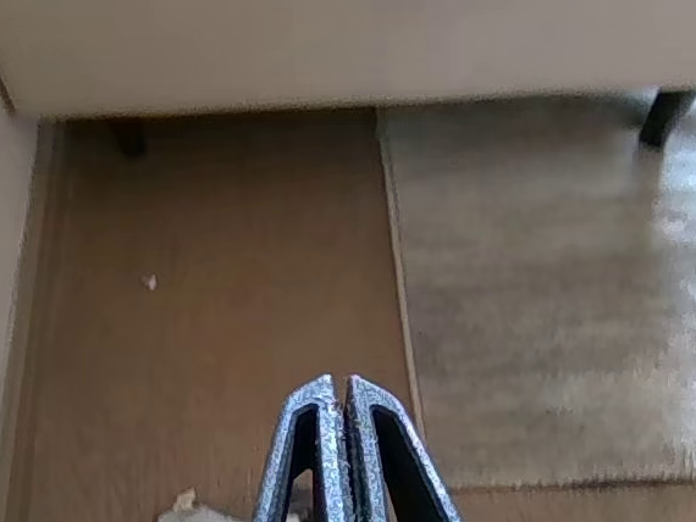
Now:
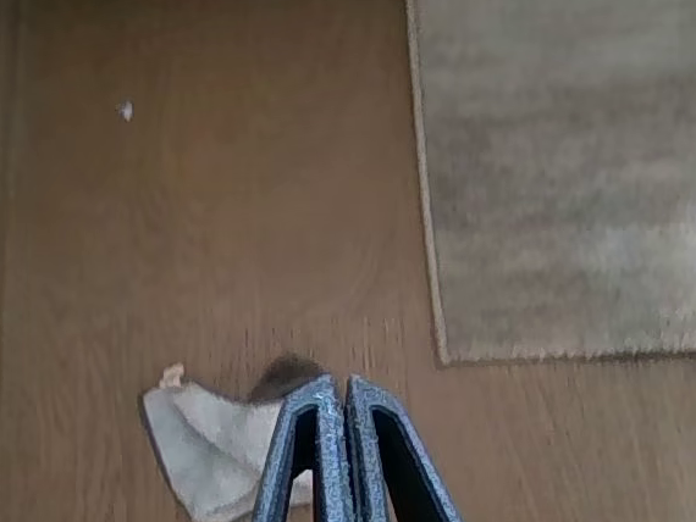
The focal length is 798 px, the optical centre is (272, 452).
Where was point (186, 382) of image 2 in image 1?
[197, 505]
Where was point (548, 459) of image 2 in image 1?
out of view
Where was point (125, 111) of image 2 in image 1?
[149, 282]
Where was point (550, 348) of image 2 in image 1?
[525, 477]
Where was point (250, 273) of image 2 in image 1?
[256, 414]
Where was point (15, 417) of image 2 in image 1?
out of view
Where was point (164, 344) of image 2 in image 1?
[177, 475]
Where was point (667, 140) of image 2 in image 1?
[614, 304]
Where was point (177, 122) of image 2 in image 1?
[194, 291]
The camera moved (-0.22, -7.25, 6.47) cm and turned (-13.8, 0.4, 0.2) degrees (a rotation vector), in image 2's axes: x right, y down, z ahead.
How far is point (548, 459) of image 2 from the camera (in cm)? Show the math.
Match in image 1: out of view, so can't triangulate
Estimated depth ≈ 70.4 cm
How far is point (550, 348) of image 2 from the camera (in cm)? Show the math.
Match in image 1: (525, 477)
Lens distortion: small
Without the rotation = (525, 477) rotated by (13.8, -0.4, -0.2) degrees = (524, 282)
Disparity in y = 282 - 348 = -66 px
Pixels from centre = 282 - 452 = -170 px
Depth = (focal length × move down - pixels from centre × move ahead) / disparity = (798 × (-7.25) - (-170) × 6.47) / (-66) = (-5785.5 - (-1099.9)) / (-66) = -4685.6 / (-66) = 71.0 cm
